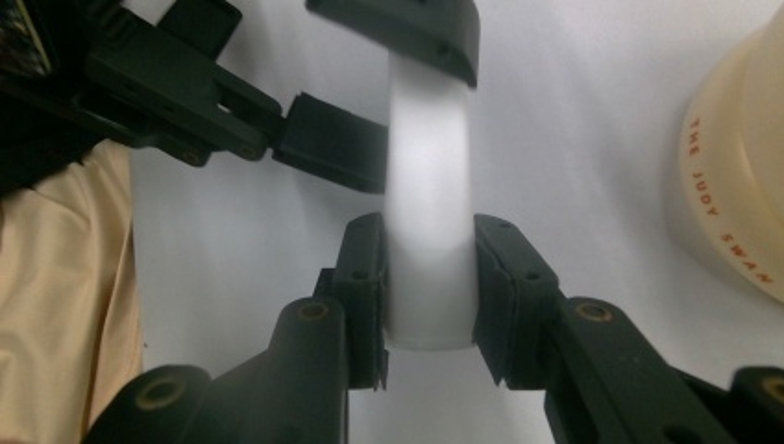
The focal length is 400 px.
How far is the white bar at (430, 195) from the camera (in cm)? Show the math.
True span: about 5.7 cm
Endpoints: (430, 69), (430, 348)
Span in the image = 348 - 69 = 279 px
Depth = focal length * true span / span in the image = 400 * 5.7 / 279 = 8.2 cm
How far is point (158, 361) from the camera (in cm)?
17.2
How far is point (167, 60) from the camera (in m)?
0.109
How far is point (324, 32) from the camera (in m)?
0.185
